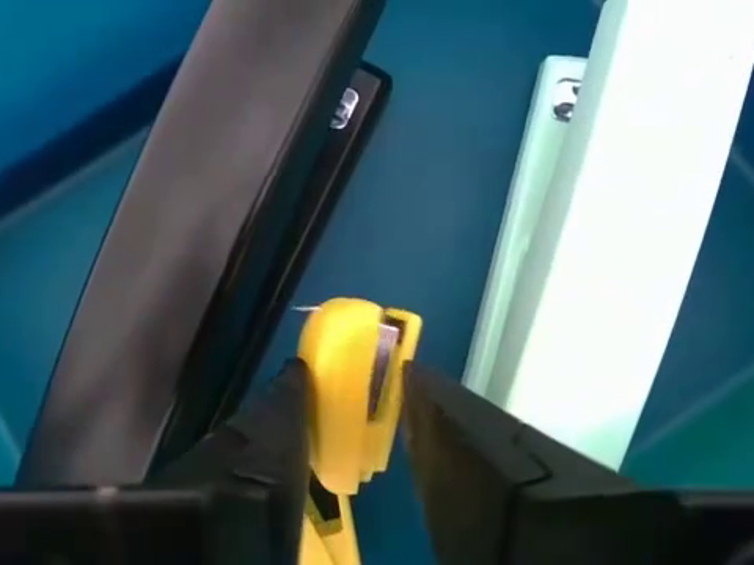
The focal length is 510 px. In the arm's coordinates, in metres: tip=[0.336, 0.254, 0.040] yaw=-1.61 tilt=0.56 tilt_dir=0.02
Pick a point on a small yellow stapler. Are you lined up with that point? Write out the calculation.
Small yellow stapler: at (347, 385)
Where the gripper would land: (352, 376)
Offset right in the image ≈ -0.002 m
Offset up in the image ≈ -0.002 m
Image right, in the arm's axes = (cos(yaw), sin(yaw)) = (cos(-1.61), sin(-1.61)) = (-0.039, -0.999)
Image up, in the arm's axes = (-sin(yaw), cos(yaw)) = (0.999, -0.039)
Move = offset right · image right + offset up · image up = -0.002 · (-0.039, -0.999) + (-0.002) · (0.999, -0.039) = (-0.002, 0.002) m
Goal = tip + move = (0.336, 0.254) + (-0.002, 0.002) = (0.334, 0.256) m
Distance to move = √((-0.002)² + 0.002²) = 0.003 m
Lined up (within 0.02 m)? 0.003 < 0.02, so yes
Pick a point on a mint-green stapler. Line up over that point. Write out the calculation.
Mint-green stapler: at (616, 236)
Where the gripper would land: (352, 376)
Offset right in the image ≈ 0.054 m
Offset up in the image ≈ 0.028 m
Image right, in the arm's axes = (cos(yaw), sin(yaw)) = (cos(-1.61), sin(-1.61)) = (-0.039, -0.999)
Image up, in the arm's axes = (-sin(yaw), cos(yaw)) = (0.999, -0.039)
Move = offset right · image right + offset up · image up = 0.054 · (-0.039, -0.999) + 0.028 · (0.999, -0.039) = (0.026, -0.055) m
Goal = tip + move = (0.336, 0.254) + (0.026, -0.055) = (0.362, 0.199) m
Distance to move = √(0.026² + (-0.055)²) = 0.061 m
Already lined up (within 0.02 m)? 0.061 ≥ 0.02, so no
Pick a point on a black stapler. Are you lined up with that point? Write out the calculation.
Black stapler: at (223, 236)
Where the gripper would land: (352, 376)
Offset right in the image ≈ -0.026 m
Offset up in the image ≈ 0.027 m
Image right, in the arm's axes = (cos(yaw), sin(yaw)) = (cos(-1.61), sin(-1.61)) = (-0.039, -0.999)
Image up, in the arm's axes = (-sin(yaw), cos(yaw)) = (0.999, -0.039)
Move = offset right · image right + offset up · image up = -0.026 · (-0.039, -0.999) + 0.027 · (0.999, -0.039) = (0.028, 0.025) m
Goal = tip + move = (0.336, 0.254) + (0.028, 0.025) = (0.364, 0.279) m
Distance to move = √(0.028² + 0.025²) = 0.038 m
Lined up (within 0.02 m)? 0.038 ≥ 0.02, so no
